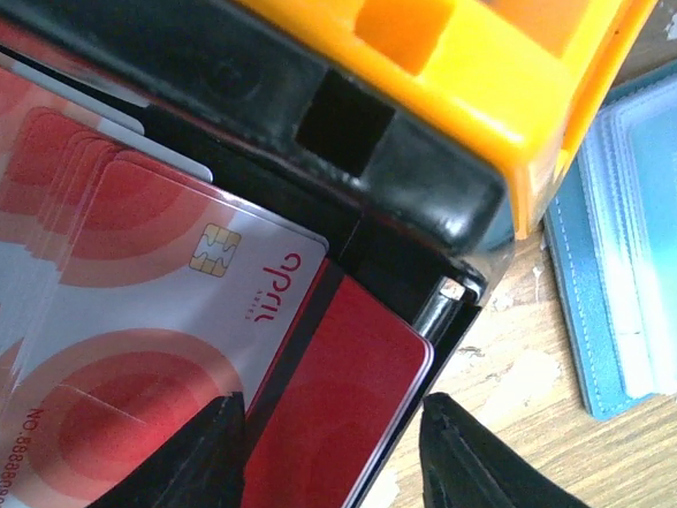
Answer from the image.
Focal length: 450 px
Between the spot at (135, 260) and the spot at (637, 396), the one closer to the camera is the spot at (135, 260).
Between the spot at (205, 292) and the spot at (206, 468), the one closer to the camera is the spot at (206, 468).
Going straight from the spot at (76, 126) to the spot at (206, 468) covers seven centimetres.
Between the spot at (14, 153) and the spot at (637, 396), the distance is nineteen centimetres.
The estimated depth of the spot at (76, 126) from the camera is eight centimetres.
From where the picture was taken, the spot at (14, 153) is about eight centimetres away.
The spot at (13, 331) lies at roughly nine centimetres from the camera.
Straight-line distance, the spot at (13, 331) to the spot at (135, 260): three centimetres.
